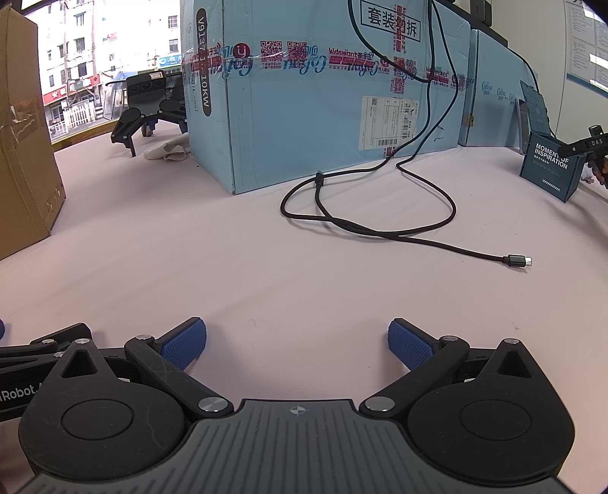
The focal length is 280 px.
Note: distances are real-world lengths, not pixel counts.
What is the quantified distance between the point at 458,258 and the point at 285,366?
0.526 ft

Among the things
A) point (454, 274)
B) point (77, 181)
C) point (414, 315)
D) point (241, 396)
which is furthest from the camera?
point (77, 181)

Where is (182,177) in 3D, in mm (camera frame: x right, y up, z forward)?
(-145, 97, 331)

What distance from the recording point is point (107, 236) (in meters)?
0.229

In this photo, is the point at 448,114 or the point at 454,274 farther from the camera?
the point at 448,114

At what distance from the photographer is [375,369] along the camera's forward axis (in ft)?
0.431

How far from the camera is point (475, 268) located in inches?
7.58

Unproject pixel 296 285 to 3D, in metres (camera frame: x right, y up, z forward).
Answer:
(0.000, -0.020, 0.181)

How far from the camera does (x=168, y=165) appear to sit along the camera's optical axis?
37.3cm

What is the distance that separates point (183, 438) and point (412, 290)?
165 mm

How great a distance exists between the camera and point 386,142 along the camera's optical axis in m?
0.366

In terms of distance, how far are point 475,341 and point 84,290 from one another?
0.886 feet

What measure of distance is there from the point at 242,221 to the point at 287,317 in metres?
0.114

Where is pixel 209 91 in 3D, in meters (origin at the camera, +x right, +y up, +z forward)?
(-0.085, 0.160, 0.236)

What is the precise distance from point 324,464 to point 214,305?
0.458ft

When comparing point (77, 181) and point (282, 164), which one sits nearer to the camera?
point (282, 164)

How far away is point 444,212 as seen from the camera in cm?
26.1

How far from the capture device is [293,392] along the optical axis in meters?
0.123

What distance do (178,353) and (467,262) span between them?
211 mm

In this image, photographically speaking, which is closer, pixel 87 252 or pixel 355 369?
pixel 355 369

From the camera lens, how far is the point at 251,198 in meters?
0.280

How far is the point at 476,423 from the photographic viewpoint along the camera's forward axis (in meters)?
0.043

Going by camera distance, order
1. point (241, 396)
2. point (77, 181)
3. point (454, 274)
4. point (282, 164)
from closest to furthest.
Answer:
point (241, 396) < point (454, 274) < point (282, 164) < point (77, 181)
